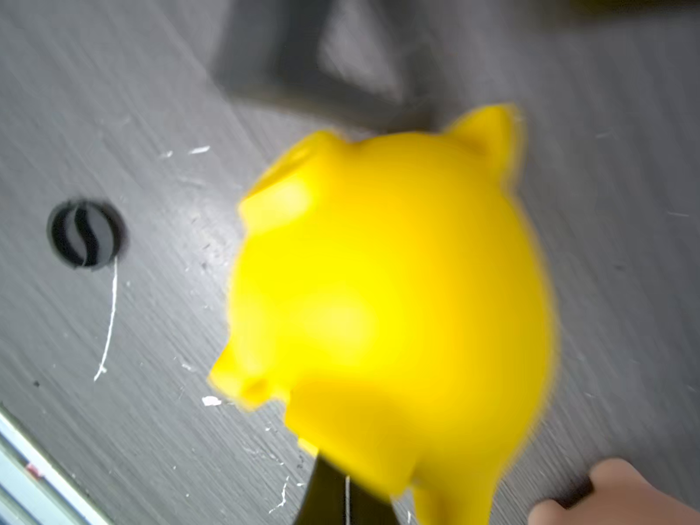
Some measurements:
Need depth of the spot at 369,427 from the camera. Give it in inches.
2.7 in
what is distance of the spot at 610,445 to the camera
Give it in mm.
175 mm
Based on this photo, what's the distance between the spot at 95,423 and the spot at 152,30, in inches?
8.7 in
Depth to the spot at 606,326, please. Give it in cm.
16.1 cm
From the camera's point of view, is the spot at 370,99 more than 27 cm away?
no
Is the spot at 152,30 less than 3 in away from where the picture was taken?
no
